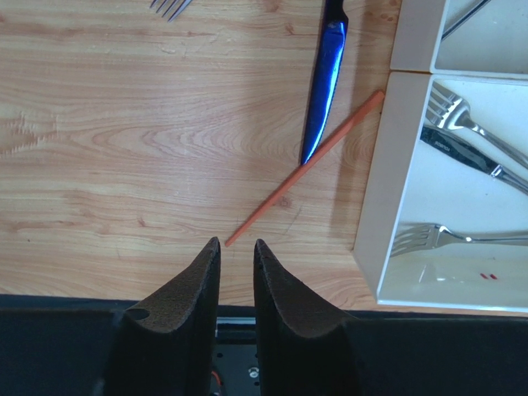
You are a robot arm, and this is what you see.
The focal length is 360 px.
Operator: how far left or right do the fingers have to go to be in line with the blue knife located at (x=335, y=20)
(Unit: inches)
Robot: 2.8 in to the right
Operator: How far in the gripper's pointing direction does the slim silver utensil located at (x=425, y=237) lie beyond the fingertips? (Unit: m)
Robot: 0.107 m
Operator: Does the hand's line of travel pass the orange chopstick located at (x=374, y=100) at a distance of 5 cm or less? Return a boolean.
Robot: false
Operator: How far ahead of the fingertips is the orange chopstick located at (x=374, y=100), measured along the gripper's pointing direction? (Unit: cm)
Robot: 16.5 cm
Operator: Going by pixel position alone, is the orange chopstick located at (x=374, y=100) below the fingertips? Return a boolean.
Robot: false
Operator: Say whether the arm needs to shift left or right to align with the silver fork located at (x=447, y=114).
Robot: right
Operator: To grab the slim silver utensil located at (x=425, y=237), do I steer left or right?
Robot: right
